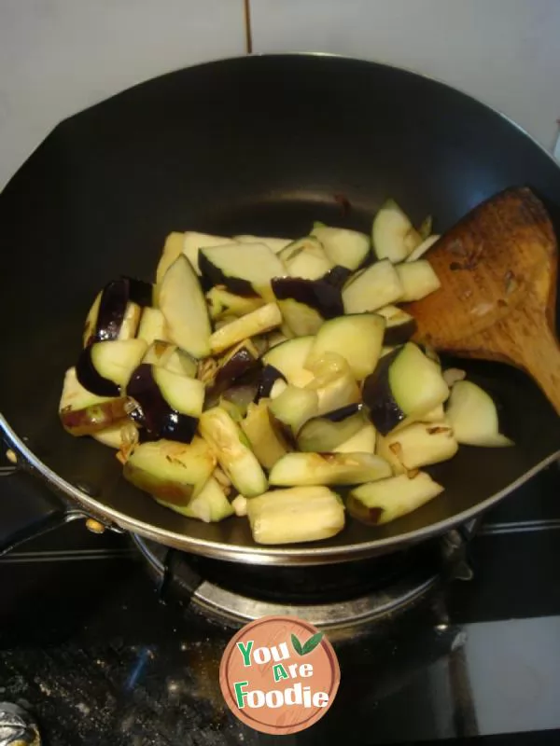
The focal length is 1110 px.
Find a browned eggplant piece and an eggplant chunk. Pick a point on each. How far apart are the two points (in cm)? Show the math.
Browned eggplant piece: pixel (403, 387), depth ≈ 58.7 cm
Eggplant chunk: pixel (328, 469), depth ≈ 57.0 cm
Gap in the image plane ≈ 5.8 cm
Depth gap = 58.7 − 57.0 = 1.7 cm
Straight-line distance = √(gap in the image plane² + depth gap²) = √(5.8² + 1.7²) = 6.0 cm
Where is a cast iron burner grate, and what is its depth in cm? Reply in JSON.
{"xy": [309, 583], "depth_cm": 58.7}
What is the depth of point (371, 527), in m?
0.561
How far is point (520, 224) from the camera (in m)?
0.620
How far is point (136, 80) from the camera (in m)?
0.663
